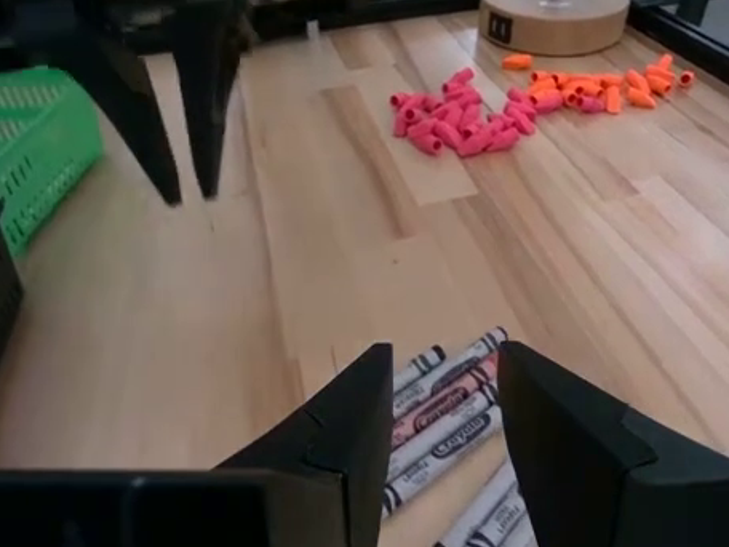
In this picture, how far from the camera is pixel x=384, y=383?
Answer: 8.5 centimeters
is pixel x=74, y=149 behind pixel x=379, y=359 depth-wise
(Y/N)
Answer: Y
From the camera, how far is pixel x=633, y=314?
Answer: 24.7 centimeters
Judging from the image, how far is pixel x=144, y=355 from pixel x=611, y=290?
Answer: 23.3 centimeters
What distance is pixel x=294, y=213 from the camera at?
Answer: 32.4 centimeters
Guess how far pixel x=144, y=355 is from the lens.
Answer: 25.4 centimeters
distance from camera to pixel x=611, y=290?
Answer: 25.9 centimeters
